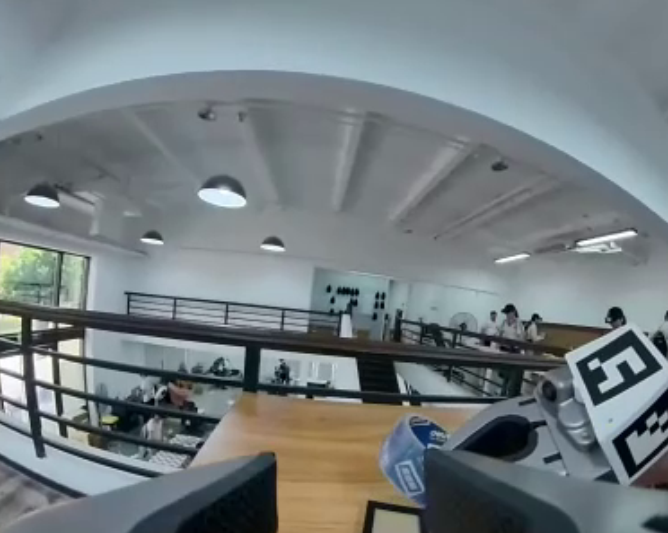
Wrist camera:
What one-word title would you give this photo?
Workshop

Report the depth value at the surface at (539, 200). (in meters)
4.0 meters

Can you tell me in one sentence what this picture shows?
A wide-angle view from a gripper over a wooden surface beside a dark railing, looking out across a bright two-level room with hanging lamps and several people in the background.

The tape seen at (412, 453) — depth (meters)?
0.2 meters

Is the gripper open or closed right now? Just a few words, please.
It's open.

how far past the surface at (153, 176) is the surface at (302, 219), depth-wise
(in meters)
1.5 meters

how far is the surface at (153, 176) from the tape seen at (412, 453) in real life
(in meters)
6.4 meters

